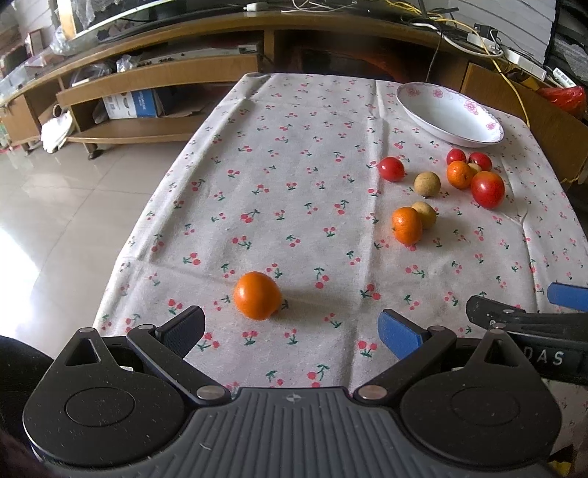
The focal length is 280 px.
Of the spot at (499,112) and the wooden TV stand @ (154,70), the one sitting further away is the wooden TV stand @ (154,70).
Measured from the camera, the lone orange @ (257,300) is 7 in away.
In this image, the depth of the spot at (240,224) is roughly 10 in.
